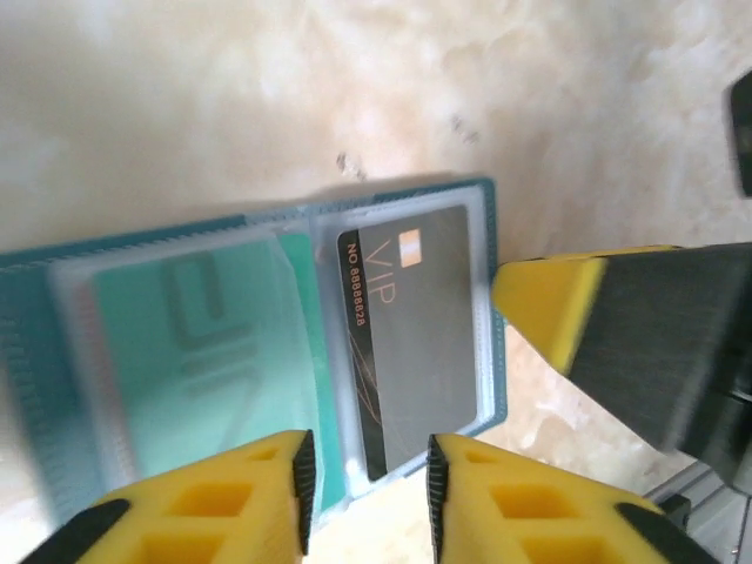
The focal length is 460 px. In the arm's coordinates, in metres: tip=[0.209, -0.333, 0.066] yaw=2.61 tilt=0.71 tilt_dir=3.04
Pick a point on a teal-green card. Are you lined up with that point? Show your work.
Teal-green card: pixel (200, 341)
Going straight down, the gripper lands at: (274, 387)
Offset right in the picture ≈ -0.019 m
Offset up in the picture ≈ 0.017 m
Picture right, in the arm's axes = (cos(yaw), sin(yaw)) = (cos(2.61), sin(2.61)) = (-0.862, 0.507)
Picture up, in the arm's axes = (-sin(yaw), cos(yaw)) = (-0.507, -0.862)
Move = offset right · picture right + offset up · picture up = -0.019 · (-0.862, 0.507) + 0.017 · (-0.507, -0.862) = (0.008, -0.024) m
New position = tip + move = (0.209, -0.333) + (0.008, -0.024) = (0.217, -0.357) m
Length of the move = √(0.008² + (-0.024)²) = 0.025 m
Lined up (within 0.02 m)? 0.025 ≥ 0.02, so no
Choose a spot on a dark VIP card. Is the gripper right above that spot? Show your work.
Dark VIP card: pixel (411, 328)
Going straight down, the gripper lands at: (274, 387)
Offset right in the picture ≈ 0.049 m
Offset up in the picture ≈ 0.009 m
Picture right, in the arm's axes = (cos(yaw), sin(yaw)) = (cos(2.61), sin(2.61)) = (-0.862, 0.507)
Picture up, in the arm's axes = (-sin(yaw), cos(yaw)) = (-0.507, -0.862)
Move = offset right · picture right + offset up · picture up = 0.049 · (-0.862, 0.507) + 0.009 · (-0.507, -0.862) = (-0.047, 0.017) m
New position = tip + move = (0.209, -0.333) + (-0.047, 0.017) = (0.162, -0.316) m
Length of the move = √((-0.047)² + 0.017²) = 0.050 m
Lined up (within 0.02 m)? 0.050 ≥ 0.02, so no
